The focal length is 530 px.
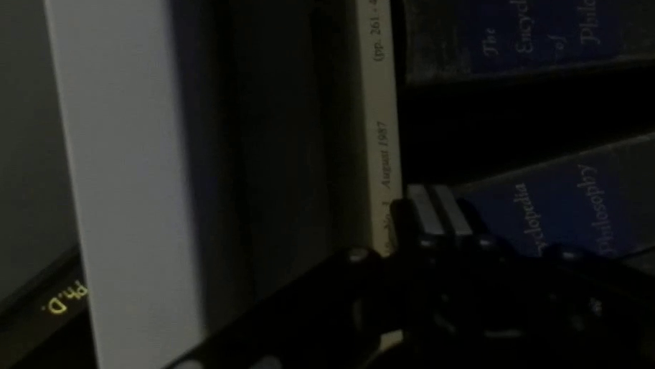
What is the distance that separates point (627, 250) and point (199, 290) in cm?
18.1

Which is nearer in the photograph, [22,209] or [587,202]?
[587,202]

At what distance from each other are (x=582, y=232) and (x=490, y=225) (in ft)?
0.130

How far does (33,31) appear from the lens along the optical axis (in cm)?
38.2

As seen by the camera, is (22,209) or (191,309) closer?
(191,309)

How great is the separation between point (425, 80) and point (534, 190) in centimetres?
6.6

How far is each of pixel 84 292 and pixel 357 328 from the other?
0.381 feet

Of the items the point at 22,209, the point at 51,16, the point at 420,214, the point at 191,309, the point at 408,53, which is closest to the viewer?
the point at 51,16

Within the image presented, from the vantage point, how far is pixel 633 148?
8.43 inches

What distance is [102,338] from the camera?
0.122 meters

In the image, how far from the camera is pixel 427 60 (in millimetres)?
189

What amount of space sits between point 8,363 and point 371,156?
149mm

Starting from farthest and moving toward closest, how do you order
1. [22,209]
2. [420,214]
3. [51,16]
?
[22,209], [420,214], [51,16]

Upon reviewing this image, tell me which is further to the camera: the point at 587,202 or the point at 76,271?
the point at 587,202

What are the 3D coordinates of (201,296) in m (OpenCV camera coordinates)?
(-0.029, 0.026, 0.125)

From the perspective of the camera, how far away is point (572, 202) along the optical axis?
21.2 cm

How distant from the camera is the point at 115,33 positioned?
10.7 centimetres

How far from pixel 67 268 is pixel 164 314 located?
0.298 feet

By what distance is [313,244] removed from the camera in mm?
414

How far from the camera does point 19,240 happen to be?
393 millimetres

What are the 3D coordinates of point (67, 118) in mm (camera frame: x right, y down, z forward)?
(-53, -14, 109)

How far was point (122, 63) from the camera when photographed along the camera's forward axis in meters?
0.108

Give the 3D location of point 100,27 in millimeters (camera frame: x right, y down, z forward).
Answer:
(-46, -32, 106)
